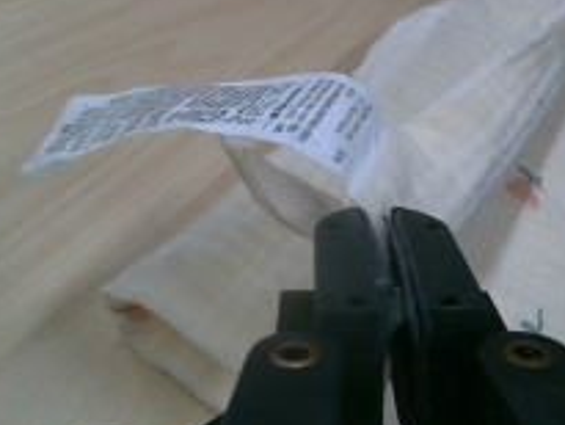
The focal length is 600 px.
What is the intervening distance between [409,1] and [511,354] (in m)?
0.310

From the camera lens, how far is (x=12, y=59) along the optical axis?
0.790ft

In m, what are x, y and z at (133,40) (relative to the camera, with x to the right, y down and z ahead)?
(-0.064, -0.075, 0.265)

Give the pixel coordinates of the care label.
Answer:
(210, 120)

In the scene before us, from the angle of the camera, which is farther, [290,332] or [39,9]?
[39,9]

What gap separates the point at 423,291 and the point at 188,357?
0.116 meters

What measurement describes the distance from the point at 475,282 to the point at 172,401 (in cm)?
11.6

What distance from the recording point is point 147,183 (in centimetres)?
21.9

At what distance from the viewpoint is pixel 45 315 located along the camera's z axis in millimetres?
180

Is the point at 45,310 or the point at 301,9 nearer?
the point at 45,310

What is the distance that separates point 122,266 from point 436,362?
14.0 centimetres

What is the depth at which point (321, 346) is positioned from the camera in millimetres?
73

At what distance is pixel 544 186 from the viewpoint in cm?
27.0

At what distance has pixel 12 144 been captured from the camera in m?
0.215

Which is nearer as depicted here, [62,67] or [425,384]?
[425,384]

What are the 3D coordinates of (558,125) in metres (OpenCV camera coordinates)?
(0.143, -0.045, 0.302)

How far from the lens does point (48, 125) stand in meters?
0.224

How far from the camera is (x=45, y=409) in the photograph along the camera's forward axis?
0.164 m
